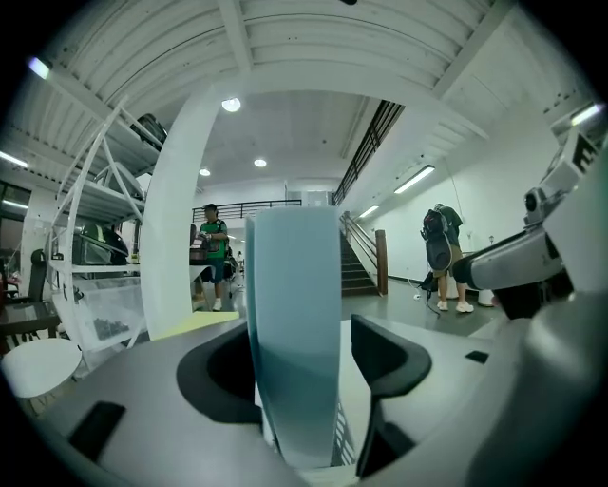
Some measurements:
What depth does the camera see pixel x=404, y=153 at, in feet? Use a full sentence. The depth at pixel x=404, y=153 is 7 ft.
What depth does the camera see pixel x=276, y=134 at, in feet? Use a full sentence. The depth at pixel x=276, y=134 is 16 ft.
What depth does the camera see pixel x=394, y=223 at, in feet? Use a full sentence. The depth at pixel x=394, y=223 is 13 ft.
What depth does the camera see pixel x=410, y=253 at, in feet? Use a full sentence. The depth at pixel x=410, y=253 is 11 ft.
